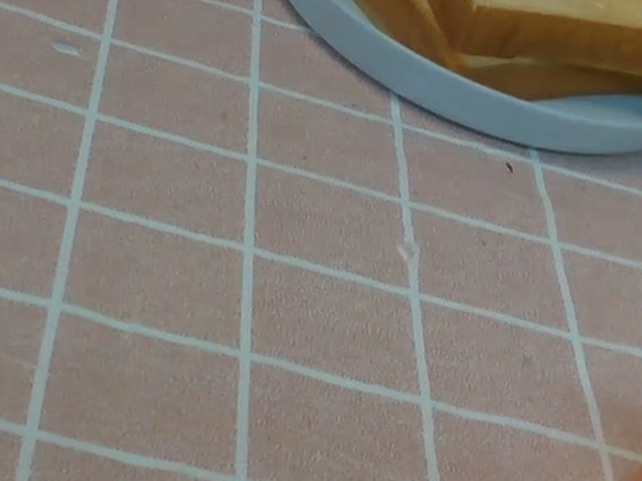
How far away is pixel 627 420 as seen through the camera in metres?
0.343

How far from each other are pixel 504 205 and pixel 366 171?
45 mm

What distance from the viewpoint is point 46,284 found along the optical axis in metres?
0.298

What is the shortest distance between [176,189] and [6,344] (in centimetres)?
8.1

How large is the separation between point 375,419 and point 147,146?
0.341 ft

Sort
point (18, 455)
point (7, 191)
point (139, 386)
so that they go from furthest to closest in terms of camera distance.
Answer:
point (7, 191), point (139, 386), point (18, 455)

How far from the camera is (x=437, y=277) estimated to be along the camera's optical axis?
1.173 ft

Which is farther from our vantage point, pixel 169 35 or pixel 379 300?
pixel 169 35

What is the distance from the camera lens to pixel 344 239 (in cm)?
35.5

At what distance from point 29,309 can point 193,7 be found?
6.22 inches

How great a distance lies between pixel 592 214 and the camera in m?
0.411

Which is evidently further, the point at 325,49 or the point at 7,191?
the point at 325,49

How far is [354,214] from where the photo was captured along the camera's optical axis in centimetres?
36.5

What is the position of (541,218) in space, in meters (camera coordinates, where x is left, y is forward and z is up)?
(-0.066, 0.398, 0.006)

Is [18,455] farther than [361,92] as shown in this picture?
No

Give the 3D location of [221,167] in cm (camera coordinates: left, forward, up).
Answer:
(2.8, 35.8, 2.1)

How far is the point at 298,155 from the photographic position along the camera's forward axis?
37.6 cm

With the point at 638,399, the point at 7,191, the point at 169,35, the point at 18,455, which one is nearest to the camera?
the point at 18,455

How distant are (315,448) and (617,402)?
0.096 m

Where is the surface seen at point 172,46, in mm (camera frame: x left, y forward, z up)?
(46, 395, 61)

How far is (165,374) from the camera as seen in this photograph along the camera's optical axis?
0.955 ft

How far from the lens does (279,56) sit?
1.354 ft

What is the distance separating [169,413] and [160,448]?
0.011 meters
